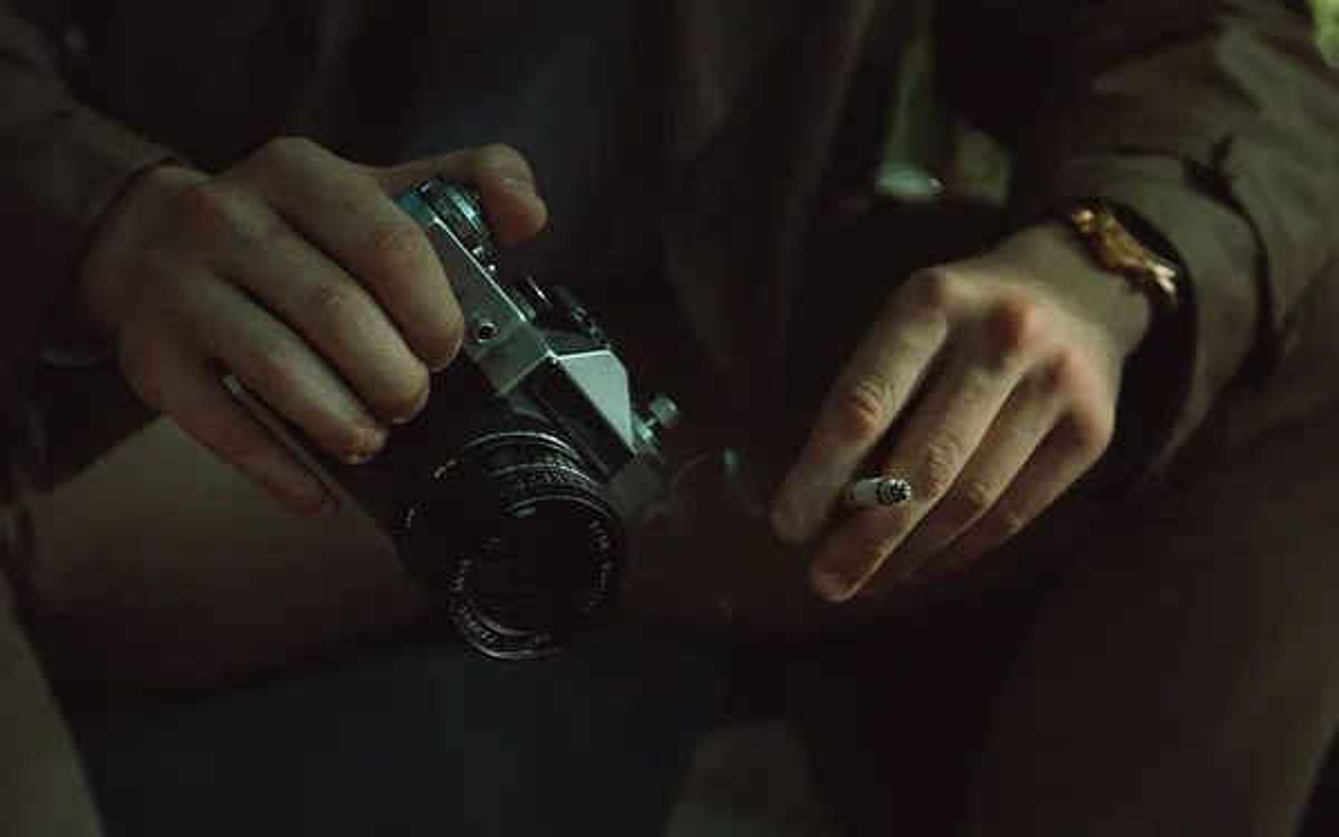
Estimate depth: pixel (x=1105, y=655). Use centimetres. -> 78.8 cm
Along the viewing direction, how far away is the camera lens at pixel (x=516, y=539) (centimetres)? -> 73.7 cm
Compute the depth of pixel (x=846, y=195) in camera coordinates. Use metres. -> 0.898 m
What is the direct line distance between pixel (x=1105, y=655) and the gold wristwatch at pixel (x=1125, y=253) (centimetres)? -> 13.9 cm
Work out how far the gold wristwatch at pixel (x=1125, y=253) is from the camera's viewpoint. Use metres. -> 0.817 m
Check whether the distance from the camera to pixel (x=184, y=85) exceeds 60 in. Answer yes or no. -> no
